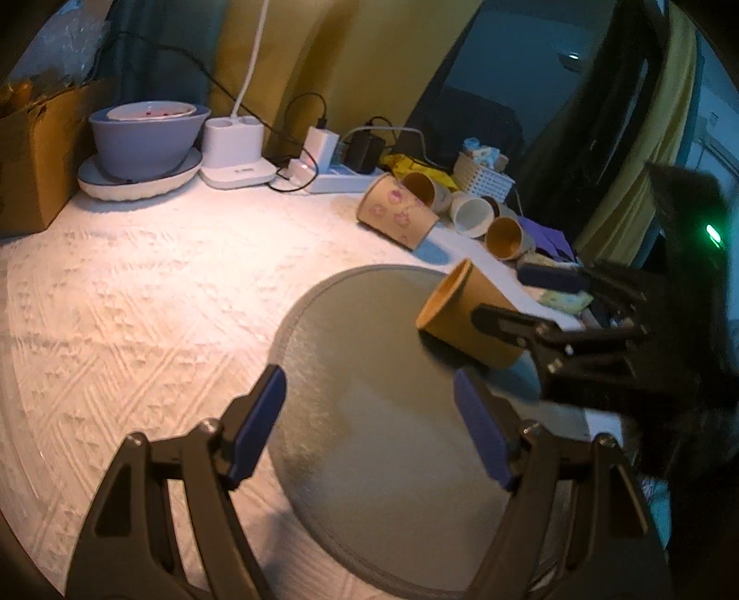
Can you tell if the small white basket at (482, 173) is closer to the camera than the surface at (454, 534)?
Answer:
no
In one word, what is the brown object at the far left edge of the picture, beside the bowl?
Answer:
Box
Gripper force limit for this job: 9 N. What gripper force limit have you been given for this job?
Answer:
The gripper force limit is 9 N.
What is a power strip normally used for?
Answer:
It is used to power several electrical devices from one wall outlet.
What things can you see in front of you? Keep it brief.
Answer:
Cups, bowls, chargers, a cardboard box, a round mat, a basket, curtains and another gripper
